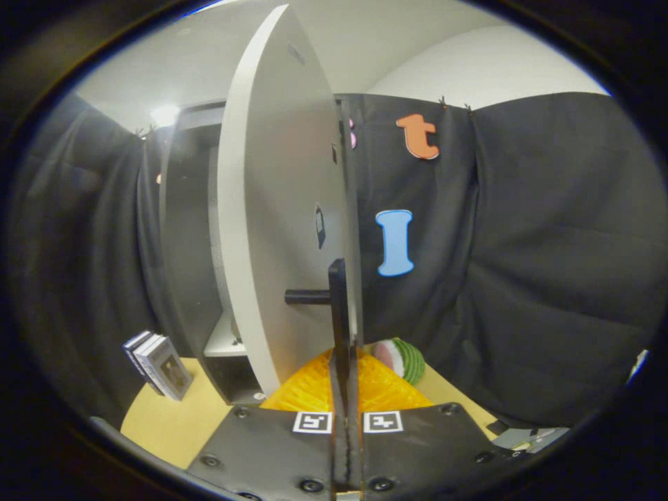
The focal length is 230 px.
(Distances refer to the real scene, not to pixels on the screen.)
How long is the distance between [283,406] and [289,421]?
0.053 ft

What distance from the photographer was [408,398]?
0.074 m

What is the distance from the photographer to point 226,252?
9.3 cm

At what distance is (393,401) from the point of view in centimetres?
7.2

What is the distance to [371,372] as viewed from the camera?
100 mm

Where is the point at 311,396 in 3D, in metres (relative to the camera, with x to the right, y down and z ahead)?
(-0.011, 0.072, 0.080)

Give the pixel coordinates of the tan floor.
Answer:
(175, 417)

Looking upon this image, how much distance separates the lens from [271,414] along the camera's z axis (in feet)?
0.197

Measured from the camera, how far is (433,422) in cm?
5.0

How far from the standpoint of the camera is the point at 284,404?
0.073m

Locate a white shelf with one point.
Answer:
[224,341]

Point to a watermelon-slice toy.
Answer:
(403, 358)

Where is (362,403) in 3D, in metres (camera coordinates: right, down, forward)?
(0.011, 0.072, 0.073)

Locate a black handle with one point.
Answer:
[306, 297]

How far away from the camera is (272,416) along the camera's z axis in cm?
5.9

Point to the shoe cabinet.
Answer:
(186, 236)
